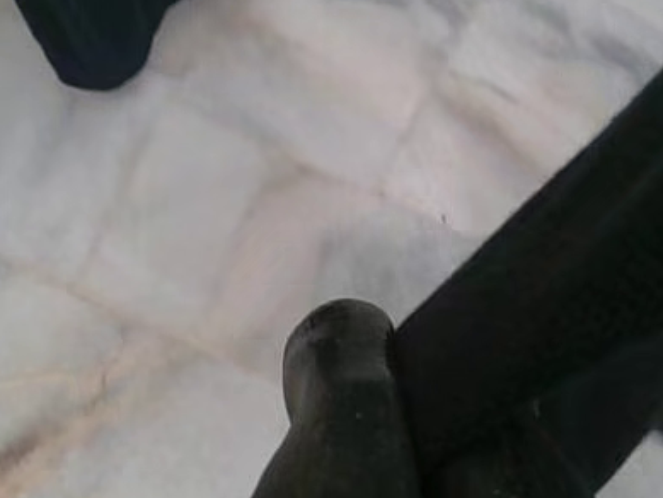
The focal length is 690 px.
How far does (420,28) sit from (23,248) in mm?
544

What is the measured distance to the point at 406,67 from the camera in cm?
87.5

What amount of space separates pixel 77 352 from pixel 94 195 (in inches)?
7.09

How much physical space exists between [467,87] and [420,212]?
0.186m

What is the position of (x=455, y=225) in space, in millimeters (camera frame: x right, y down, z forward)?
(142, -25, 788)

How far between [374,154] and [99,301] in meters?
0.349

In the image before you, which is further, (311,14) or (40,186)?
(311,14)

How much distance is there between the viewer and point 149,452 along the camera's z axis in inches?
26.00

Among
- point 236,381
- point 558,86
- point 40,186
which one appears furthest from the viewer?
point 558,86

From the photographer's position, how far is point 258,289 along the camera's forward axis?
0.739 m

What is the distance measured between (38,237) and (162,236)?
0.132 meters

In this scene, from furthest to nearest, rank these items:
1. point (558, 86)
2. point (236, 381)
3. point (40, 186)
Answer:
1. point (558, 86)
2. point (40, 186)
3. point (236, 381)

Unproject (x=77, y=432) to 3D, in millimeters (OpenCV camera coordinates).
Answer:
(-248, 179, 666)

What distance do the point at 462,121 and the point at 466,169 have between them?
0.215ft

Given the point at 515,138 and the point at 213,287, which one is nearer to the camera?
the point at 213,287

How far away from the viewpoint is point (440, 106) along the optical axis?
85.5 cm

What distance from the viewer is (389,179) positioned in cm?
80.8

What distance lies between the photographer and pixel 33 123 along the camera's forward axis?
32.00 inches

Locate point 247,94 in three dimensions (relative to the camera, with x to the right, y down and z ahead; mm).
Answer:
(-98, -182, 847)

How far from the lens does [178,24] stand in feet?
2.901

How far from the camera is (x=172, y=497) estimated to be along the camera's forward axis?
64.4 centimetres

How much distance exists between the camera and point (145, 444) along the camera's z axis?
2.177ft

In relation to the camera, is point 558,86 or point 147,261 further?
point 558,86
